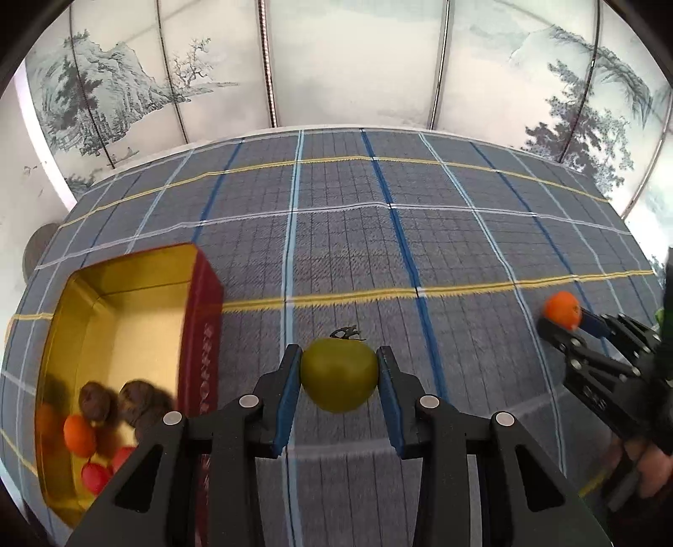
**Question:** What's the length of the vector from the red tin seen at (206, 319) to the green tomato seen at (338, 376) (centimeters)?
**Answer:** Roughly 11 centimeters.

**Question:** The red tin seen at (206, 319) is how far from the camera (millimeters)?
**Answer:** Somewhere near 157 millimeters.

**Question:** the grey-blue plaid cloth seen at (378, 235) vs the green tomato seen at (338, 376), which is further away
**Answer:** The more distant is the grey-blue plaid cloth.

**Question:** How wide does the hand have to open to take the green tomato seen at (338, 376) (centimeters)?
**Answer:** The green tomato seen at (338, 376): about 3 centimeters.

